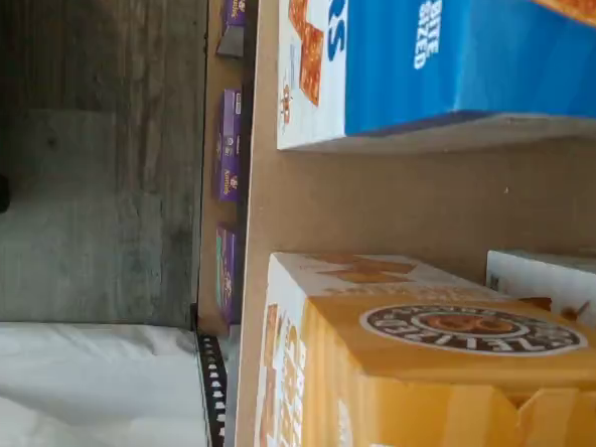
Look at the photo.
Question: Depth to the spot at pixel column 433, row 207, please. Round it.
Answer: It's roughly 34cm from the lens.

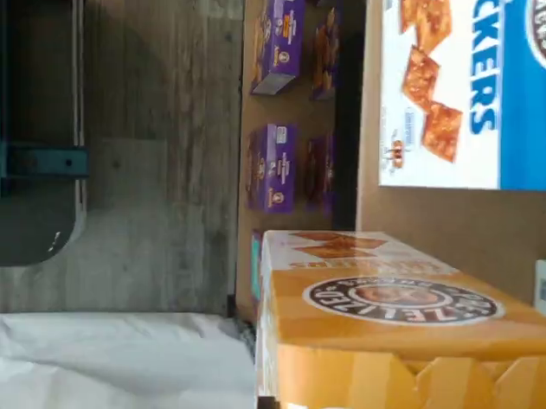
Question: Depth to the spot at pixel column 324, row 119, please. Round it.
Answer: It's roughly 102cm from the lens.

